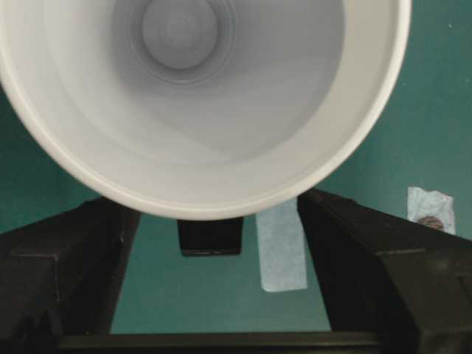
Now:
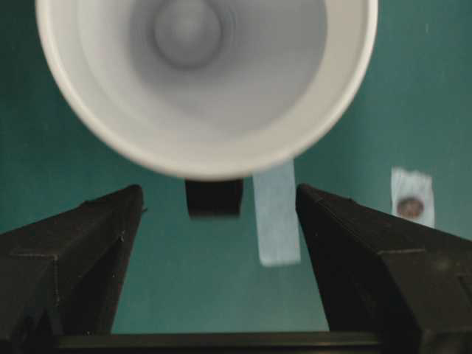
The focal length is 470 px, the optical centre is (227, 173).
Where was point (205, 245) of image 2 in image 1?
[200, 269]
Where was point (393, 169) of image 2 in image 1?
[410, 188]
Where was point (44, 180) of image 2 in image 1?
[20, 198]
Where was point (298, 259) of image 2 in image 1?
[304, 285]
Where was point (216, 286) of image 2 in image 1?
[213, 314]
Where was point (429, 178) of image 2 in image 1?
[449, 196]
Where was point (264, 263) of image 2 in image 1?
[267, 288]
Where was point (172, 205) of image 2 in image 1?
[164, 225]
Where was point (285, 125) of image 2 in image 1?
[296, 144]
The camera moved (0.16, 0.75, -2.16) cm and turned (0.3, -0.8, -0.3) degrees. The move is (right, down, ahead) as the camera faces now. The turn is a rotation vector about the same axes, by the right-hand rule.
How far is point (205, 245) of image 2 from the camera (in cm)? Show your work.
Same point in image 1: (200, 269)
Lens distortion: small
With the camera's turn undone = (200, 269) rotated by (-0.3, 0.8, 0.3) degrees = (206, 271)
Disparity in y = 271 - 245 = 26 px
Pixels from centre = 271 - 173 = 98 px
Depth = (focal length × move down - pixels from centre × move ahead) / disparity = (470 × 0.75 - 98 × (-2.16)) / 26 = (352.5 - (-211.68)) / 26 = 564.18 / 26 = 21.7 cm
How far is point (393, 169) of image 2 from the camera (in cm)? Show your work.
Same point in image 1: (410, 188)
Lens distortion: small
With the camera's turn undone = (410, 188) rotated by (-0.3, 0.8, 0.3) degrees = (418, 192)
Disparity in x = 418 - 393 = 25 px
Pixels from centre = 418 - 227 = 191 px
Depth = (focal length × move right - pixels from centre × move ahead) / disparity = (470 × 0.16 - 191 × (-2.16)) / 25 = (75.2 - (-412.56)) / 25 = 487.76 / 25 = 19.5 cm
